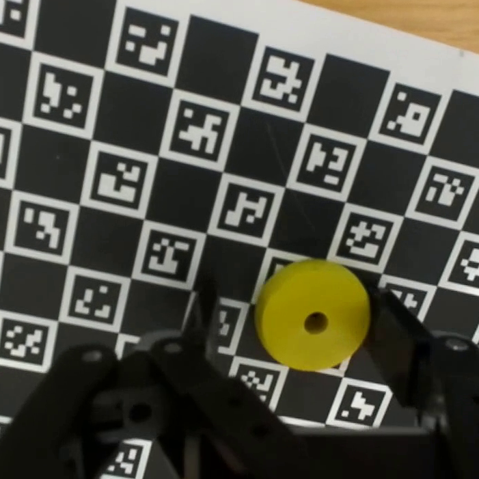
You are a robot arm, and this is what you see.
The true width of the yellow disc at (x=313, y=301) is thirty-seven millimetres.
